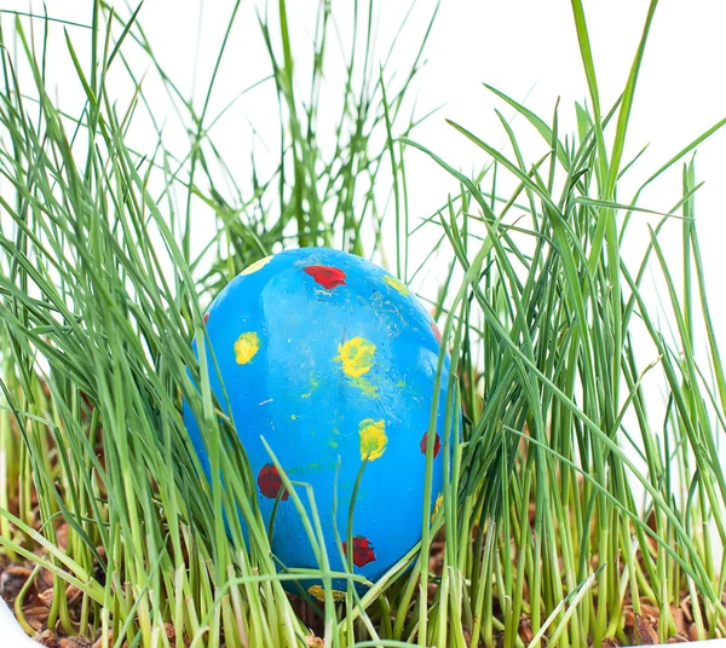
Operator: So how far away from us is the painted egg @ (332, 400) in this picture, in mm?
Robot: 193 mm.
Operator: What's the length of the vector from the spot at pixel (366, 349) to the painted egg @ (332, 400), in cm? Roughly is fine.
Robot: 1 cm.
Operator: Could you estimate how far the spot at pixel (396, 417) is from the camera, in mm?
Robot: 196 mm.
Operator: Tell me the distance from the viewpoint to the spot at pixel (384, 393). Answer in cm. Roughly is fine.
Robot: 20 cm.
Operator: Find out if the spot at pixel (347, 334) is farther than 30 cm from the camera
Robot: No.
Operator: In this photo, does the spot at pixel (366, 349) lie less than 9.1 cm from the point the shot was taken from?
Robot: No.
